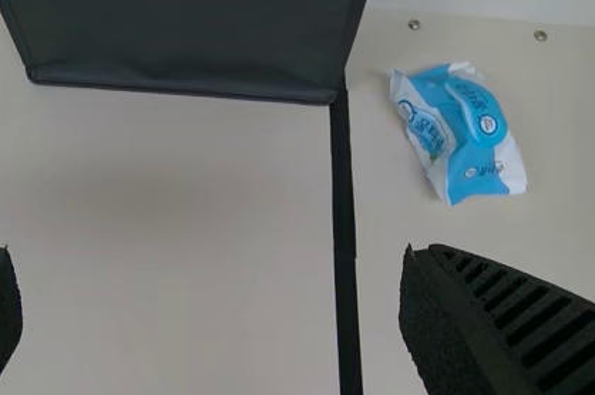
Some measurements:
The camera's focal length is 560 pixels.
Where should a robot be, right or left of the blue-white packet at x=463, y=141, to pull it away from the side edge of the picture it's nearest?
Left.

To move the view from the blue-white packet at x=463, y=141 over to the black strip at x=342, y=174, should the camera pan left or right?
Left.

